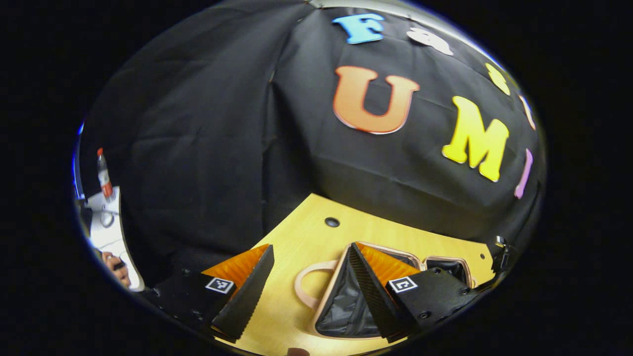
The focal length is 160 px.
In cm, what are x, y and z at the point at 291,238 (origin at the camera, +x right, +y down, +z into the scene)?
(-6.4, 17.1, 37.7)

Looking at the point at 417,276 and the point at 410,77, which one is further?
the point at 410,77

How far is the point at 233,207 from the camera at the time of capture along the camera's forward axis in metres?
0.569

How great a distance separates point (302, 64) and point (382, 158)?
518 mm

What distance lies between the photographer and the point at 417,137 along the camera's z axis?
441 millimetres

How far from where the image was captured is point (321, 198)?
622mm

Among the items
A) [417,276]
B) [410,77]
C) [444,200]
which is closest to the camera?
[417,276]

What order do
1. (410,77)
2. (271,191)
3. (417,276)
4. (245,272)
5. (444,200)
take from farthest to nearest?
1. (271,191)
2. (444,200)
3. (410,77)
4. (245,272)
5. (417,276)

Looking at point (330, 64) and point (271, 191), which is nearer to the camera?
point (330, 64)

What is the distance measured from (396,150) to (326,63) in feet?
1.528

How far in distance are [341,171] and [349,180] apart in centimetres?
4.7

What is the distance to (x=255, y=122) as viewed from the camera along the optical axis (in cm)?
52.8

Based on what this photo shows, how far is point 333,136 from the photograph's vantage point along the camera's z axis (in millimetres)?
548

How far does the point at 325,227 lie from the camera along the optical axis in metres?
0.450

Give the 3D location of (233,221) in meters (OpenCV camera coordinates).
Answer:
(-0.350, 0.203, 0.583)

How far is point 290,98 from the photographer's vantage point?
0.521 metres

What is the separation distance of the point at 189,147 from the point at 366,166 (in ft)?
2.120

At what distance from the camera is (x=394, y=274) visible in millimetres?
77

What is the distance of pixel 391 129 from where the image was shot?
18.44 inches

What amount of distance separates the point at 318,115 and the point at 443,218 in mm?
685

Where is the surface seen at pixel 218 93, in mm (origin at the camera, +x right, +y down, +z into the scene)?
(-344, -347, 398)

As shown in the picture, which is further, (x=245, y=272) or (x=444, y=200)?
(x=444, y=200)

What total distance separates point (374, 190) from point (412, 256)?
12.11 inches
